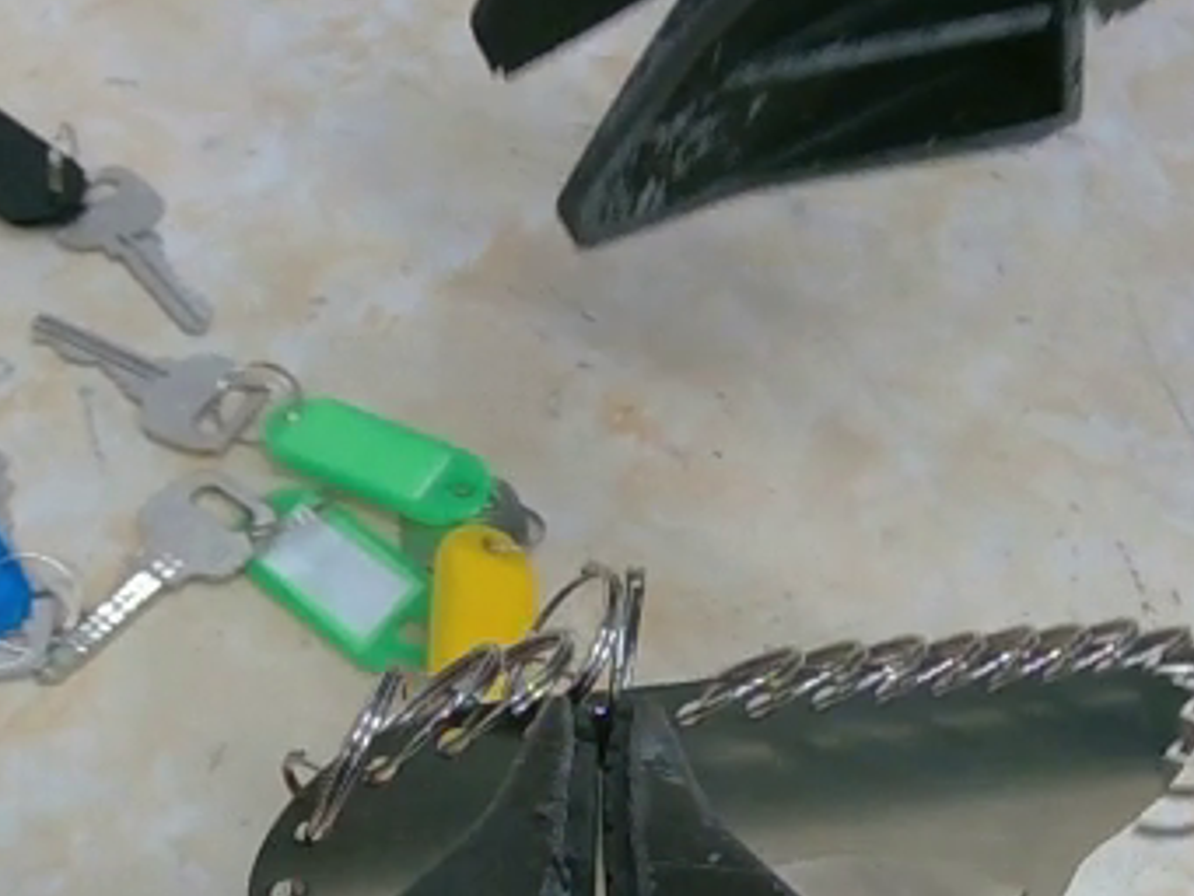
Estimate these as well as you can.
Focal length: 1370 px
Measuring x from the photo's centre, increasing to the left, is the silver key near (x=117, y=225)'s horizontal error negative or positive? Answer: positive
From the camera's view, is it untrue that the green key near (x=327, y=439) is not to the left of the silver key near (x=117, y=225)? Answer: no
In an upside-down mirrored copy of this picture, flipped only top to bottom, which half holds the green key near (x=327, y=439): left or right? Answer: left
